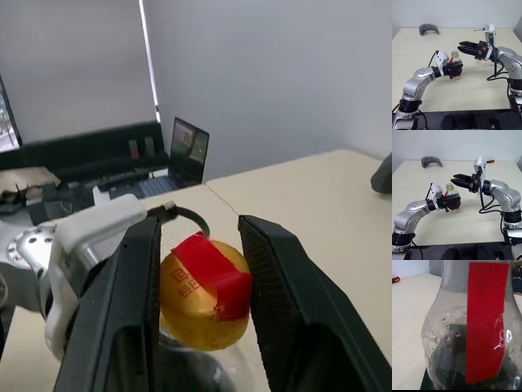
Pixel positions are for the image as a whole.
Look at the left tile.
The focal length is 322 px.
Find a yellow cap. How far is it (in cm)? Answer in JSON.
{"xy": [204, 290], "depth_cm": 8.2}
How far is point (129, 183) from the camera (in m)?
1.126
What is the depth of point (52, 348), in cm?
18.3
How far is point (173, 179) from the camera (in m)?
1.090
